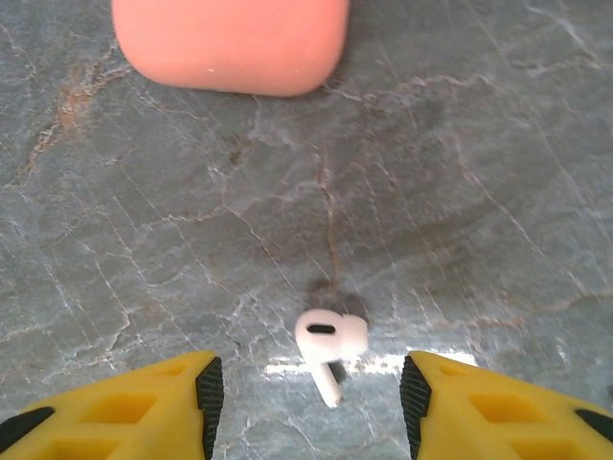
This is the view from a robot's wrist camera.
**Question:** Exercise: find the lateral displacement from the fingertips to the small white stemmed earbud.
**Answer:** 0.5 centimeters to the right.

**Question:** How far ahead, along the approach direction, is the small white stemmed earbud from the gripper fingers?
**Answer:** 1.4 centimeters.

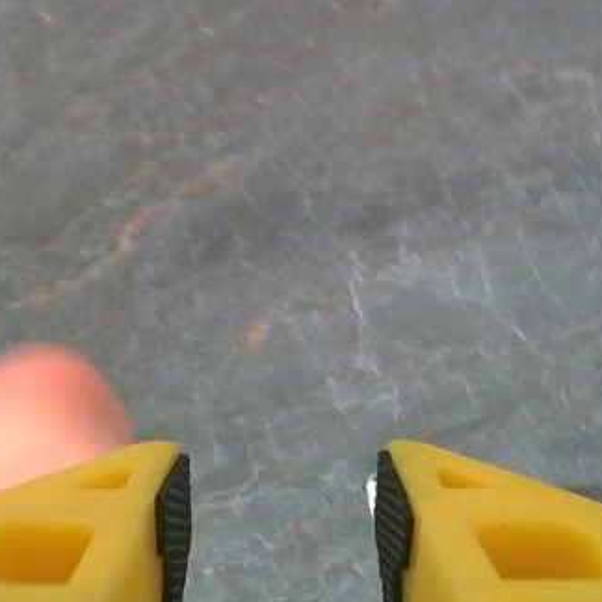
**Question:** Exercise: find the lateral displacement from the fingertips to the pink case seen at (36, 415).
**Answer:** 4.5 centimeters to the left.

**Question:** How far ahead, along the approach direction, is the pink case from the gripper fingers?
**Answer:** 3.4 centimeters.

